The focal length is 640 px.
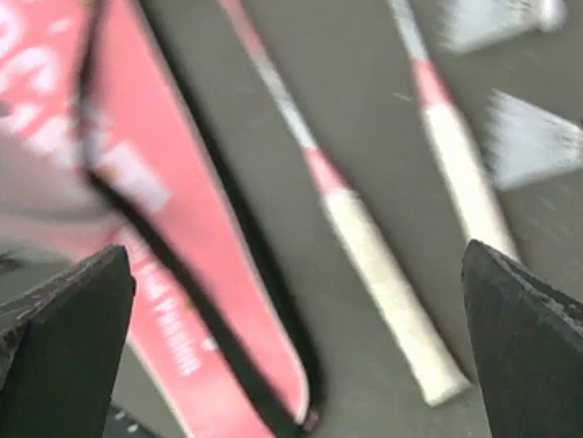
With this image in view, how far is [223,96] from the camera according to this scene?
559mm

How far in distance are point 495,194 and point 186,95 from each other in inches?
11.42

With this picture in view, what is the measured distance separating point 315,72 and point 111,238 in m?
0.23

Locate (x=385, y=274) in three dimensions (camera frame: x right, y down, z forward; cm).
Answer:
(6.5, 3.8, 44.2)

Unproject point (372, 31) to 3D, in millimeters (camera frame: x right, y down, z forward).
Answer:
(66, -154, 513)

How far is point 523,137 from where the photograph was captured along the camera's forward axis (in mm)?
426

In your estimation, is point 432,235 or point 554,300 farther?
point 432,235

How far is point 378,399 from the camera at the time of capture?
1.464ft

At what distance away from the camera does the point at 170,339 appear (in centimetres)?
51.4

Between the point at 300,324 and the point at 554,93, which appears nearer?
the point at 554,93

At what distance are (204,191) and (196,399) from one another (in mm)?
164

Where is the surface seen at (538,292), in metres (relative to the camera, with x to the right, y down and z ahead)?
(0.043, 0.013, 0.111)

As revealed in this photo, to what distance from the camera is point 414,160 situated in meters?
0.47

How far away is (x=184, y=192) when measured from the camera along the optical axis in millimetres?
541

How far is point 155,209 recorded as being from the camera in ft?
1.81

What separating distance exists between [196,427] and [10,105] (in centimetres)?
38.2

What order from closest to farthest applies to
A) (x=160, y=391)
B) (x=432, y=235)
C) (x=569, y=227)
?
(x=569, y=227)
(x=432, y=235)
(x=160, y=391)

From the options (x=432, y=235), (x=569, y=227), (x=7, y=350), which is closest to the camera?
(x=7, y=350)

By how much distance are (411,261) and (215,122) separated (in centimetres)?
21.4

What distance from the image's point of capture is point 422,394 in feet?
1.43

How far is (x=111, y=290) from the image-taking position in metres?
0.14

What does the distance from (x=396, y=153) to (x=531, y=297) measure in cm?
37.8
